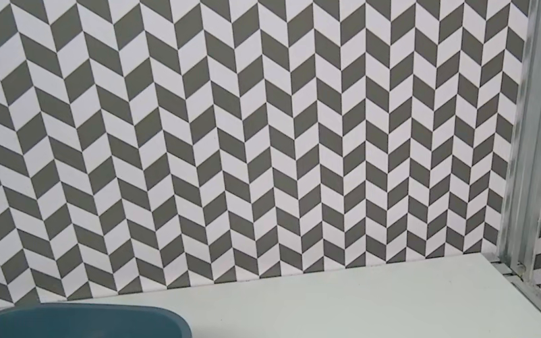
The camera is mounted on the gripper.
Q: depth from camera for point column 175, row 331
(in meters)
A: Somewhere near 0.294 meters.
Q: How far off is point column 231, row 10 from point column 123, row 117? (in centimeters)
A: Straight line: 14.1 centimeters.
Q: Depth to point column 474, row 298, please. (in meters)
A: Close to 0.409 meters.
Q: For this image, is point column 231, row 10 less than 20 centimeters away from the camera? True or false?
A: False.
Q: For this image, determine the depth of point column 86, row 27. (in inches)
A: It's about 18.0 inches away.
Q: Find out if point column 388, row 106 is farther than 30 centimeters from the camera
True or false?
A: True.
